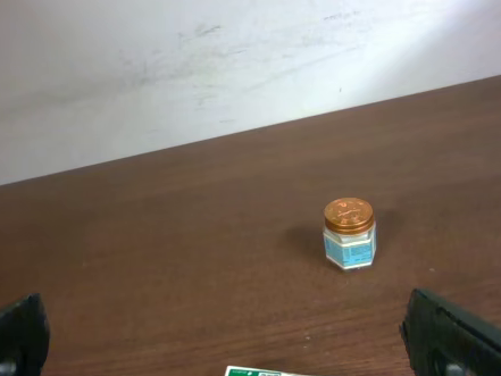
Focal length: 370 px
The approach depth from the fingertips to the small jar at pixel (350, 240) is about 18 cm.
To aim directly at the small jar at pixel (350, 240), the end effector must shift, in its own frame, down.
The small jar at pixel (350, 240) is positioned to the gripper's right.
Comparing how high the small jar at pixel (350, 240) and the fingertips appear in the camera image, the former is higher.
